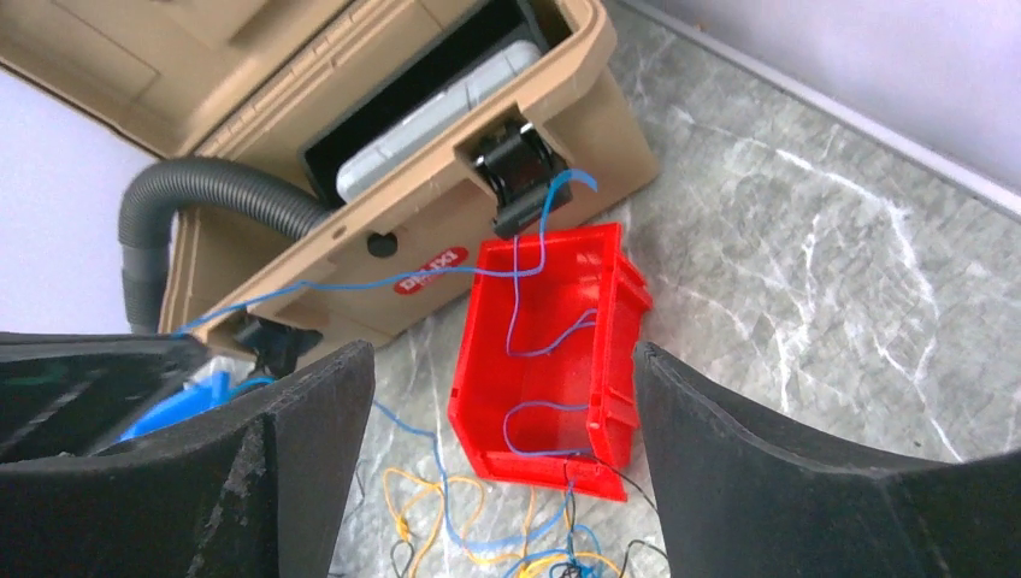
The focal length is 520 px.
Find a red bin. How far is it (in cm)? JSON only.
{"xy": [576, 376], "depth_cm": 41.8}
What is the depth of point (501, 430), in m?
0.41
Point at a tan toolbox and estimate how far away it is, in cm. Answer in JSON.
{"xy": [214, 77], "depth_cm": 53.2}
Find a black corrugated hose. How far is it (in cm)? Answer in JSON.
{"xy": [178, 183], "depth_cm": 48.4}
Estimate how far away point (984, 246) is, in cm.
30.9
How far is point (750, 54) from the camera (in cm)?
47.4
